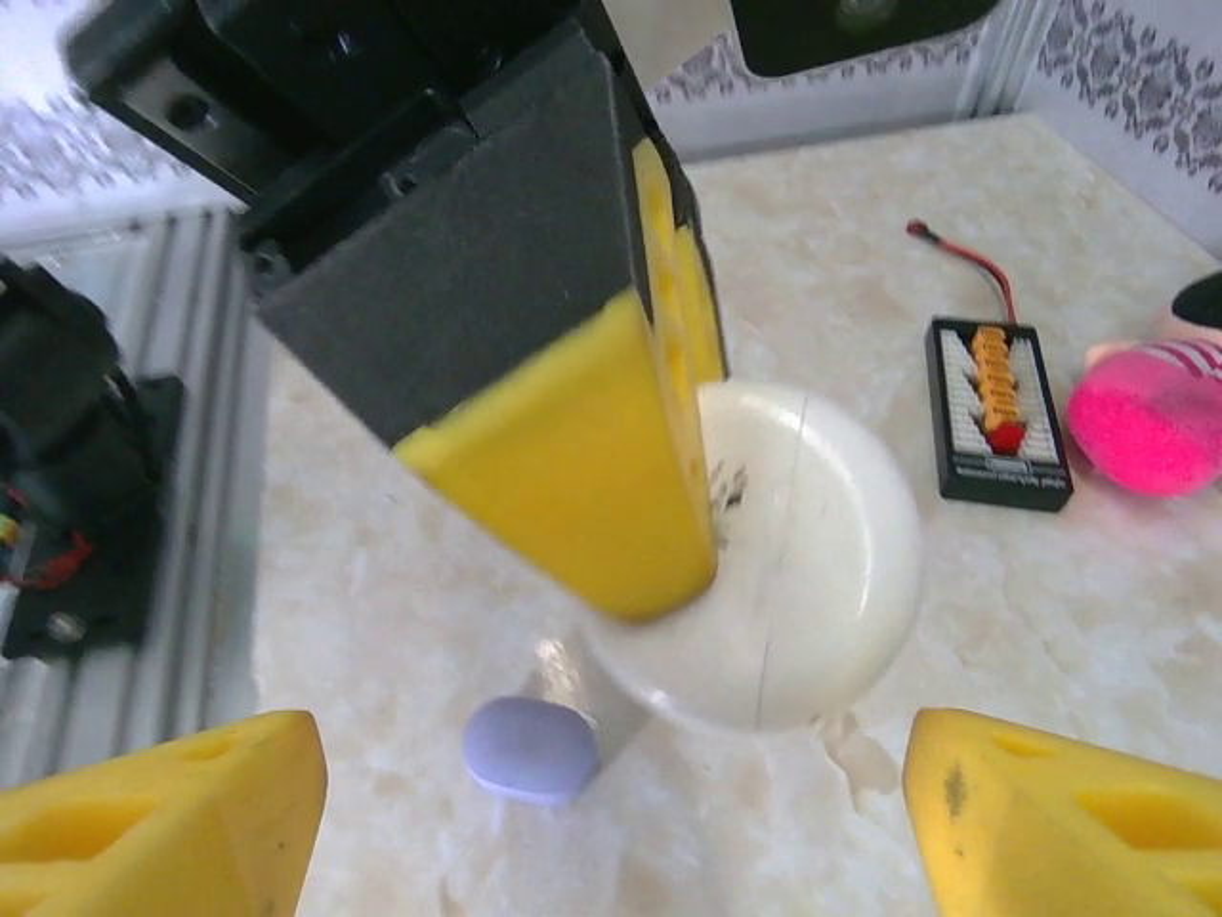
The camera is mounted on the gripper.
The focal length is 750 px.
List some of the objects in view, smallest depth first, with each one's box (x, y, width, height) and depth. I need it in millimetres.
- purple oval object: [464, 697, 134, 107], 323 mm
- pink plush toy: [1065, 273, 157, 224], 393 mm
- black parallel charging board: [926, 317, 147, 195], 433 mm

